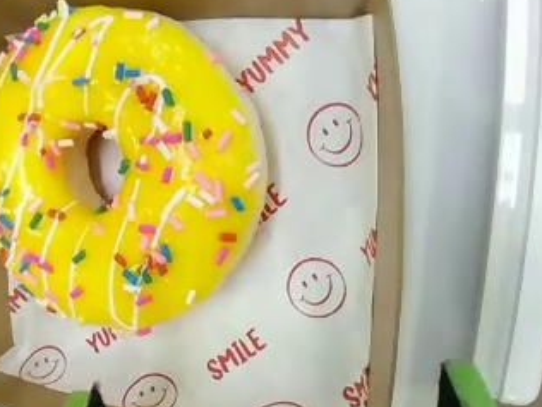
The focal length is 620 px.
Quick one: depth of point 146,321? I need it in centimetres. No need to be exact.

17 cm

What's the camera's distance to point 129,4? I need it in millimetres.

167 mm

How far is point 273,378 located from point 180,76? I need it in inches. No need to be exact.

4 in

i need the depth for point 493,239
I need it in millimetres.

145 mm

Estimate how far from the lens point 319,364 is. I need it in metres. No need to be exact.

0.18 m

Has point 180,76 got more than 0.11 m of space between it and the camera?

yes

